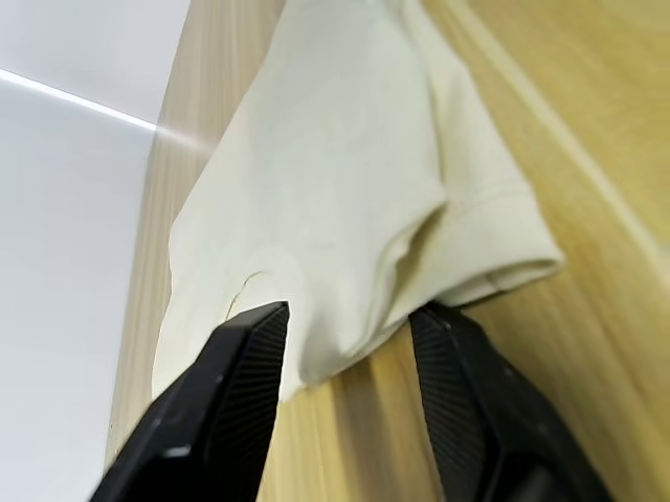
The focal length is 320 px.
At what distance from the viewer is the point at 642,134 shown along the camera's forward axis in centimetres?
7.4

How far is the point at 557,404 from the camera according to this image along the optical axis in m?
0.076

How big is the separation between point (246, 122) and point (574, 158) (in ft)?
0.685

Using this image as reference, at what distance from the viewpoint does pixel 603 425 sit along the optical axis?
0.071m

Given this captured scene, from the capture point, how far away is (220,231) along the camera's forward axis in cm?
22.6

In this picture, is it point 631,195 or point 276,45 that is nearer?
point 631,195

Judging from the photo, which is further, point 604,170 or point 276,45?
point 276,45

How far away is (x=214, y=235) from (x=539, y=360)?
0.216 metres

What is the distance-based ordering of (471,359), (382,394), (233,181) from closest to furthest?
(471,359) → (382,394) → (233,181)

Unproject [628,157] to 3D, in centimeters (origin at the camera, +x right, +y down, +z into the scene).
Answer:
(6.9, -2.7, 7.5)

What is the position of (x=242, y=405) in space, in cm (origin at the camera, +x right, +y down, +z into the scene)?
(-2.0, 2.8, 6.6)

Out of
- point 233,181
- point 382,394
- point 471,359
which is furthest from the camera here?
point 233,181

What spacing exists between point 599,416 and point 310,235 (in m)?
0.109

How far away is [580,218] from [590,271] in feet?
0.044

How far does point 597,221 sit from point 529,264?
0.018m

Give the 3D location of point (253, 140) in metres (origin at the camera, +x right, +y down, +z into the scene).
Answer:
(-0.057, -0.089, 0.214)

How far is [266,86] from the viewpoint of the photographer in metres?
0.222

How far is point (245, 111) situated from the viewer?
0.234 metres

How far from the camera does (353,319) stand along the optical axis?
0.342ft

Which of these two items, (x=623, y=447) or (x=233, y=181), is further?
(x=233, y=181)

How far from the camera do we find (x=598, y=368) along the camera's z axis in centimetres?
7.2

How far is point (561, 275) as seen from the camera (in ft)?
0.256
